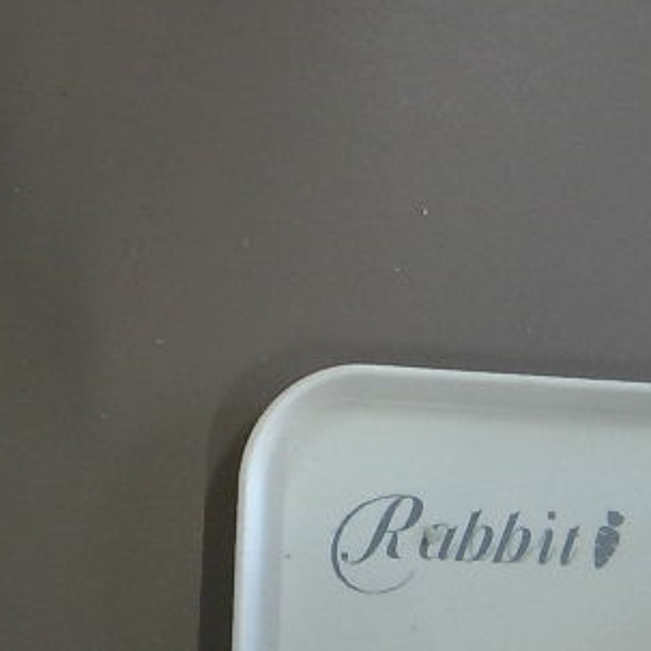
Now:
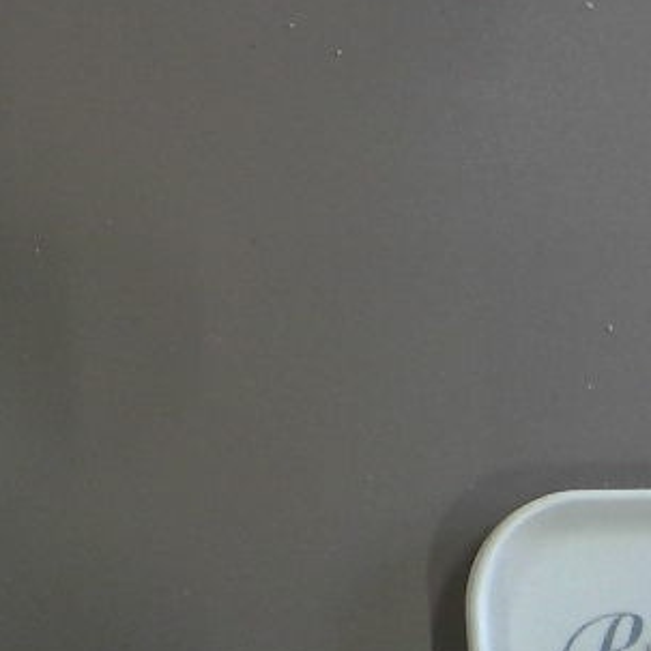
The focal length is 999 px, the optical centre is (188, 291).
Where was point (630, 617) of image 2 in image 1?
[411, 500]
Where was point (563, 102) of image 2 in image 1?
out of view
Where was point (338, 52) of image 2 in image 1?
out of view
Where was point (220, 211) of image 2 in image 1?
[30, 57]
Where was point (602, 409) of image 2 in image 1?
[406, 292]
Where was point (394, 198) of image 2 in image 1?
[214, 61]
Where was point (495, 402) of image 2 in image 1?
[296, 276]
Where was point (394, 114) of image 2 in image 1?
out of view
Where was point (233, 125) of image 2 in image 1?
out of view
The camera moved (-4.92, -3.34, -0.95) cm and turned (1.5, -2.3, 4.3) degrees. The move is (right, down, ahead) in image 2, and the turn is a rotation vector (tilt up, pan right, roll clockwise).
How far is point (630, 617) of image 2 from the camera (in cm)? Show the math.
Match in image 1: (411, 500)
Lens distortion: small
Without the rotation = (411, 500) rotated by (-1.5, 2.3, -4.3) degrees = (471, 511)
Shift in x = 471 − 630 = -159 px
Pixels from centre = 471 − 188 = 283 px
Depth = (focal length × move right − pixels from centre × move ahead) ÷ shift = (999 × (-4.92) − 283 × (-0.95)) ÷ (-159) = (-4915.08 − (-268.85)) ÷ (-159) = -4646.23 ÷ (-159) = 29.2 cm
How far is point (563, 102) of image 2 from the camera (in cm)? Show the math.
Match in image 1: out of view, so can't triangulate
Depth ≈ 32.3 cm
